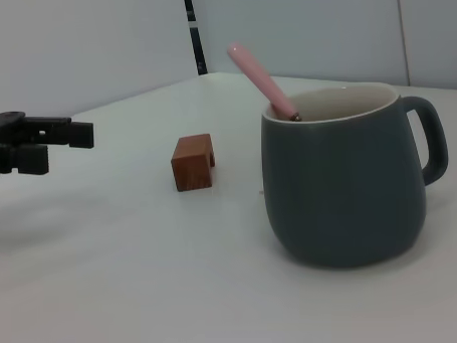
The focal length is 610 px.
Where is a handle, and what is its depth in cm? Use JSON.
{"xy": [434, 171], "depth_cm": 39.1}
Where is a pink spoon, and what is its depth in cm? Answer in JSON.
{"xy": [273, 91], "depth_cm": 36.9}
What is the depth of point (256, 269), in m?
0.369
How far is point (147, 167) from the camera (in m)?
0.600
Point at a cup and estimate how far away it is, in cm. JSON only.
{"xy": [347, 179], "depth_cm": 32.4}
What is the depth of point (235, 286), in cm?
35.5
